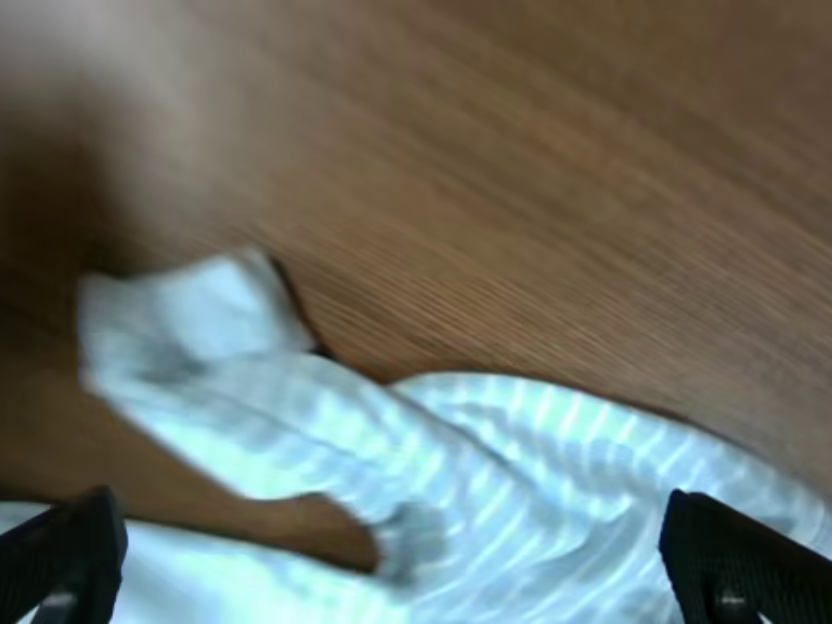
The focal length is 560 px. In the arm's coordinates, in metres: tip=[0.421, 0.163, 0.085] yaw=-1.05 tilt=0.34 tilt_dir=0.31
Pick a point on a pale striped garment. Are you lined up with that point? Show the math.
Pale striped garment: at (505, 475)
Going straight down, the gripper lands at: (385, 390)
Gap right in the picture ≈ 0.040 m
Gap up in the picture ≈ -0.030 m
Picture right, in the arm's axes = (cos(yaw), sin(yaw)) = (cos(-1.05), sin(-1.05)) = (0.498, -0.867)
Picture up, in the arm's axes = (-sin(yaw), cos(yaw)) = (0.867, 0.498)
Move = gap right × picture right + gap up × picture up = 0.040 × (0.498, -0.867) + (-0.030) × (0.867, 0.498) = (-0.006, -0.050) m
Goal = tip + move = (0.421, 0.163) + (-0.006, -0.050) = (0.415, 0.113) m
Length of the move = √((-0.006)² + (-0.050)²) = 0.050 m
Lined up (within 0.02 m)? 0.050 ≥ 0.02, so no
